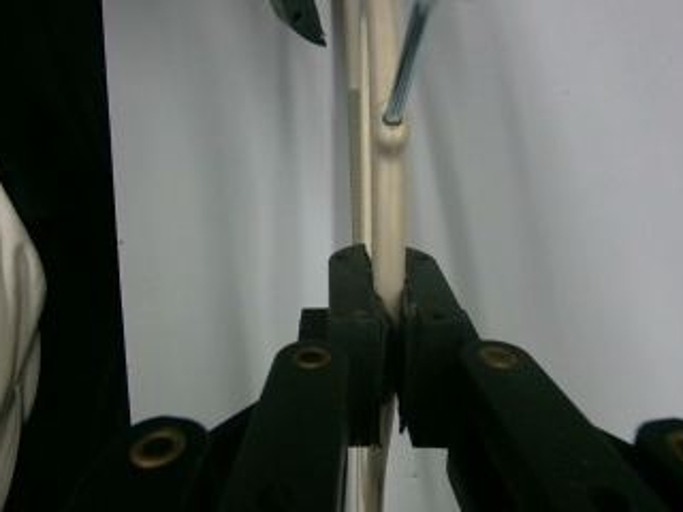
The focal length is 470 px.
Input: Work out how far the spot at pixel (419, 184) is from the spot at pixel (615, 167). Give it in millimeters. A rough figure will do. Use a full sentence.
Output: The straight-line distance between the spot at pixel (419, 184) and the spot at pixel (615, 167) is 93 millimeters.
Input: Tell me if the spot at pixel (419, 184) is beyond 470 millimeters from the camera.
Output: No.
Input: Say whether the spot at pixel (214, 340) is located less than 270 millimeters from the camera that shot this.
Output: Yes.
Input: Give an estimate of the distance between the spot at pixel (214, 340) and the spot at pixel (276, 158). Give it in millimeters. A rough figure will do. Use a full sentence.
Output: The vector from the spot at pixel (214, 340) to the spot at pixel (276, 158) has a length of 89 millimeters.
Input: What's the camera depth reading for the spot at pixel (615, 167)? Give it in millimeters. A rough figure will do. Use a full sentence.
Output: The depth at the spot at pixel (615, 167) is 219 millimeters.
